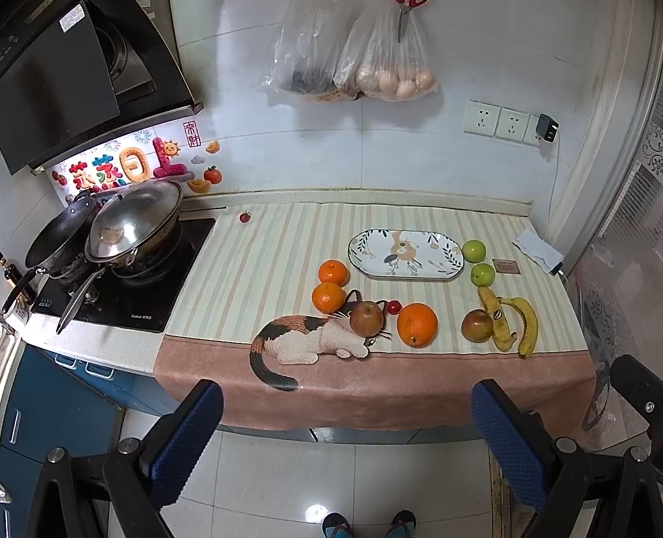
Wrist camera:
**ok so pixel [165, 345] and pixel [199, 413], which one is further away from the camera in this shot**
That's pixel [165, 345].

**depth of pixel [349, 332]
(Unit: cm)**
The depth is 58.3 centimetres.

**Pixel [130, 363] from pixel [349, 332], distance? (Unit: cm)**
Looks like 50.2 centimetres.

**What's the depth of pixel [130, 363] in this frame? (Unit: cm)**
55.0 centimetres or so.

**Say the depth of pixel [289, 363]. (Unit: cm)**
The depth is 54.3 centimetres.

